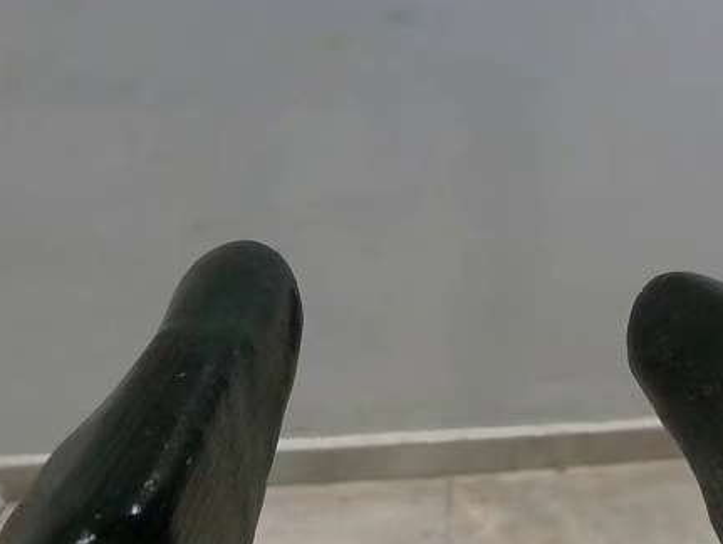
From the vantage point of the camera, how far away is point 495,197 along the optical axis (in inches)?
30.64

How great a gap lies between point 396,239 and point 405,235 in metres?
0.011

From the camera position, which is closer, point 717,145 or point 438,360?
point 717,145

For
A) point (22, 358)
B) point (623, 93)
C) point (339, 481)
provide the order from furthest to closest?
1. point (339, 481)
2. point (22, 358)
3. point (623, 93)

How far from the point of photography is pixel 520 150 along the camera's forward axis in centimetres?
75.2

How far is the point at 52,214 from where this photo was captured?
80.6 cm

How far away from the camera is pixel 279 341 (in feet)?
0.297

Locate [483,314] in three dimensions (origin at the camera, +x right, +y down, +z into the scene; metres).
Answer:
(0.157, 0.055, 0.867)

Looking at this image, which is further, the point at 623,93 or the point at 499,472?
the point at 499,472

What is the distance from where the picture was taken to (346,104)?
73.5cm

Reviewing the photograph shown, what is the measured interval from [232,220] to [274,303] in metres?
0.727

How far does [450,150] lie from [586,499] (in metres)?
0.580

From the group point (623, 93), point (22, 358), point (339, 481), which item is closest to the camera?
point (623, 93)

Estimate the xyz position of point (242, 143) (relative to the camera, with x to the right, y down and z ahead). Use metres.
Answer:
(-0.130, -0.141, 0.763)

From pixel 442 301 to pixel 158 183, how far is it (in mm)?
360

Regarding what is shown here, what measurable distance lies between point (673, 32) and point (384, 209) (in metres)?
0.371

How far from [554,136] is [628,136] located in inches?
3.42

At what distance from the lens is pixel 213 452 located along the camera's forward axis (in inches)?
2.62

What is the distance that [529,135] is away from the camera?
2.440 feet

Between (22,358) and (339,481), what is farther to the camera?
(339,481)

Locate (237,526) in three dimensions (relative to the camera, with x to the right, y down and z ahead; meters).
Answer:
(-0.013, 0.028, 0.076)

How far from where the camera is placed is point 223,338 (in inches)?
2.98

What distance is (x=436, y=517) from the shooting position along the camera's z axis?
0.979 metres
